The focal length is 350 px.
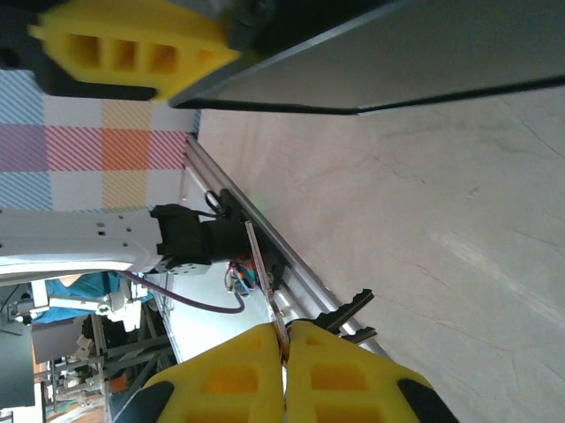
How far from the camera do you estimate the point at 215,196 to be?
55.7 centimetres

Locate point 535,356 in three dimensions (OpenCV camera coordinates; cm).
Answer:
(15.9, 8.9, 21.2)

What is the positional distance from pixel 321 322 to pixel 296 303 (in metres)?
0.34

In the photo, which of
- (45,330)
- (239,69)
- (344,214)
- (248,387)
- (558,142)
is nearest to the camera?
(248,387)

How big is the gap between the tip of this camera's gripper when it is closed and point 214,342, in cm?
64.2

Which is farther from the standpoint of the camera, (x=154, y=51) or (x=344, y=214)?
(x=344, y=214)

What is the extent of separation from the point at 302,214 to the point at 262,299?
163 millimetres

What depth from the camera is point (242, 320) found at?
22.23 inches

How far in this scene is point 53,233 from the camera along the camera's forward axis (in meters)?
0.33

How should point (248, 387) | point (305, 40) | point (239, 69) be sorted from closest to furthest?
point (248, 387) < point (305, 40) < point (239, 69)

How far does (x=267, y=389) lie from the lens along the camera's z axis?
0.200 ft

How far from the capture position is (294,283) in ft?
1.41

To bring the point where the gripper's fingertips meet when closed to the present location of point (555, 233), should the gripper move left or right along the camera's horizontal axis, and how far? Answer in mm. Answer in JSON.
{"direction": "right", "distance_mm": 159}

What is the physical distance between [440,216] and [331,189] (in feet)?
0.40

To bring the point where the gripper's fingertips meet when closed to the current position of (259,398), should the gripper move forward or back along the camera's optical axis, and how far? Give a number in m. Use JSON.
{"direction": "back", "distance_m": 0.034}

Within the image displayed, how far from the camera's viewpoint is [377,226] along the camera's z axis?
1.022 ft

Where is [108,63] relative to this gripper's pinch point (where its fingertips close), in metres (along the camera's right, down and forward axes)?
(-0.057, -0.084, 0.020)

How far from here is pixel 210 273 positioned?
672mm

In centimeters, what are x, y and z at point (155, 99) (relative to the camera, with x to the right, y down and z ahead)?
(-4.6, -4.3, 13.0)

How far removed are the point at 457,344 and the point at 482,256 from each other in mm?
70

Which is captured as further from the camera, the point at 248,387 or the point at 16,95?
the point at 16,95

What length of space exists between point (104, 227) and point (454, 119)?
34.6 cm

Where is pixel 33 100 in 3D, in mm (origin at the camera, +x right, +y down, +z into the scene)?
(-397, -183, 558)

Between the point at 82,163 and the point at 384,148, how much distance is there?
1.897ft

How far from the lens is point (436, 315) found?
0.877 ft

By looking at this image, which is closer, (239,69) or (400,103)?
(239,69)

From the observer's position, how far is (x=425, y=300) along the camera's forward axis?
27.6 centimetres
